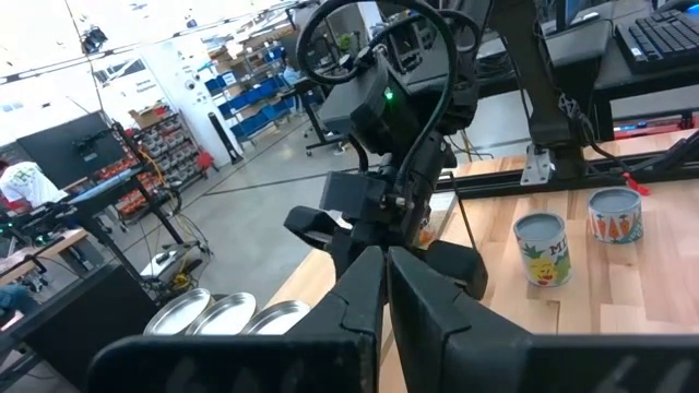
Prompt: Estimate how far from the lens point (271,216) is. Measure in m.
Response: 3.618

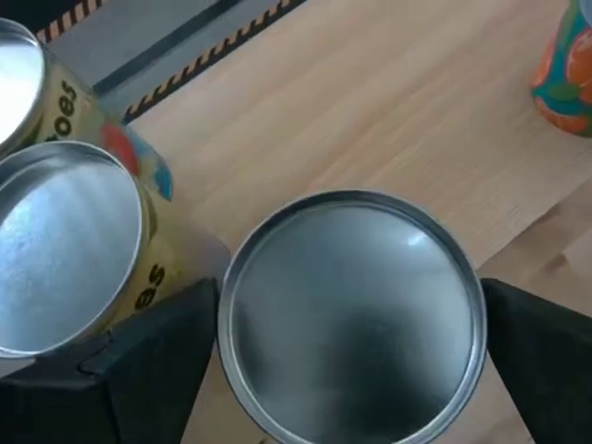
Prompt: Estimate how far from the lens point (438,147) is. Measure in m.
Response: 0.214

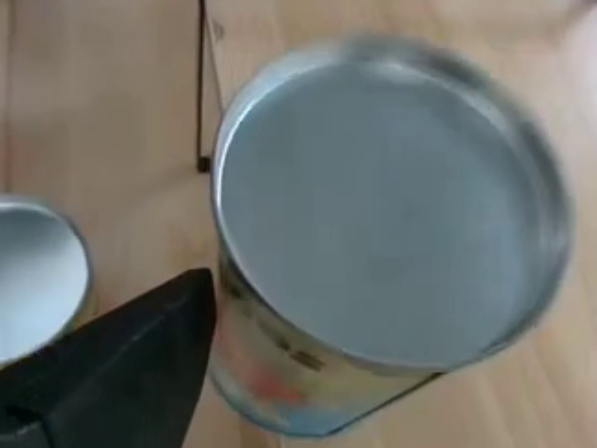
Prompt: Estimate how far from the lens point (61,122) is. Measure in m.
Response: 0.378

